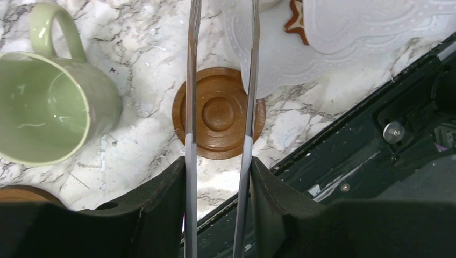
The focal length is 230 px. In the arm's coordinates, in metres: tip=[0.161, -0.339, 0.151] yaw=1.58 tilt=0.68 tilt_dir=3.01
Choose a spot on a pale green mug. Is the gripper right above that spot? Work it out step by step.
Pale green mug: pixel (61, 103)
Where the gripper would land: (210, 125)
Error right in the image ≈ -0.158 m
Error up in the image ≈ 0.028 m
Image right, in the arm's axes = (cos(yaw), sin(yaw)) = (cos(1.58), sin(1.58)) = (-0.009, 1.000)
Image up, in the arm's axes = (-sin(yaw), cos(yaw)) = (-1.000, -0.009)
Move = error right × image right + error up × image up = -0.158 × (-0.009, 1.000) + 0.028 × (-1.000, -0.009) = (-0.027, -0.158) m
Target = tip + move = (0.161, -0.339) + (-0.027, -0.158) = (0.134, -0.497) m
Distance to move = √((-0.027)² + (-0.158)²) = 0.160 m
Lined up (within 0.02 m)? 0.160 ≥ 0.02, so no
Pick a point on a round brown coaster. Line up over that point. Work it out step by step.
Round brown coaster: pixel (220, 93)
Where the gripper would land: (210, 125)
Error right in the image ≈ 0.012 m
Error up in the image ≈ 0.038 m
Image right, in the arm's axes = (cos(yaw), sin(yaw)) = (cos(1.58), sin(1.58)) = (-0.009, 1.000)
Image up, in the arm's axes = (-sin(yaw), cos(yaw)) = (-1.000, -0.009)
Move = error right × image right + error up × image up = 0.012 × (-0.009, 1.000) + 0.038 × (-1.000, -0.009) = (-0.038, 0.012) m
Target = tip + move = (0.161, -0.339) + (-0.038, 0.012) = (0.123, -0.327) m
Distance to move = √((-0.038)² + 0.012²) = 0.040 m
Lined up before moving (within 0.02 m)? 0.040 ≥ 0.02, so no
